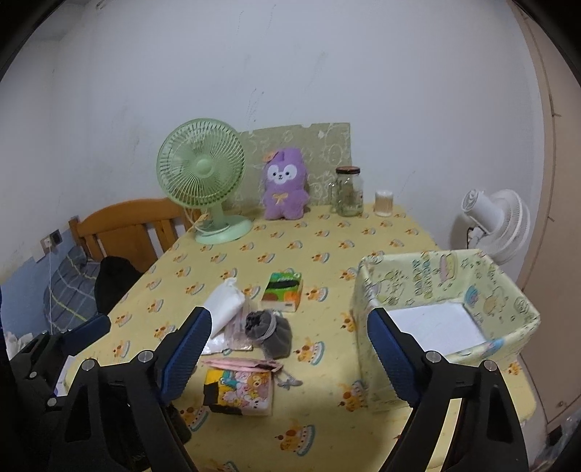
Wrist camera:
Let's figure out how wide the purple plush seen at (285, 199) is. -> 11.8 centimetres
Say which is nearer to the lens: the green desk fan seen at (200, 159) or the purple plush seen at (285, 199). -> the green desk fan
